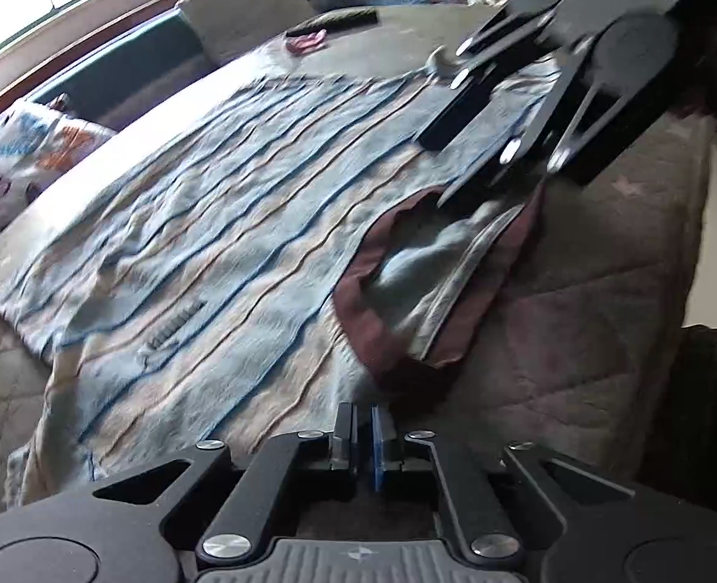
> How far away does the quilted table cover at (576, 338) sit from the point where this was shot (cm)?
about 19.8 cm
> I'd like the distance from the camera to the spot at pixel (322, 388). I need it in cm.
about 19.8 cm
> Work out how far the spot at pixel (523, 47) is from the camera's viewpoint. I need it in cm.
about 21.3 cm
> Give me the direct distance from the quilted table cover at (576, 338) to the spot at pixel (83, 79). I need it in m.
about 2.032 m
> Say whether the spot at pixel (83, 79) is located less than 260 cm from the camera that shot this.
yes
